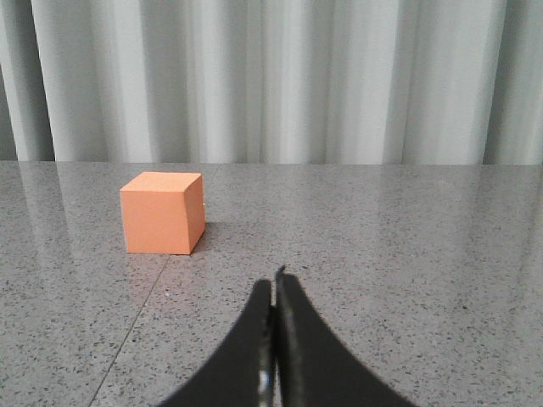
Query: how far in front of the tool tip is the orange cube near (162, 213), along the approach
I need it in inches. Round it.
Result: approx. 10 inches
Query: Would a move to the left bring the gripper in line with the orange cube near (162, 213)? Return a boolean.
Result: true
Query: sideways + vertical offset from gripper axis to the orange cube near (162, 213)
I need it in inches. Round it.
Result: left: 4 inches / down: 3 inches
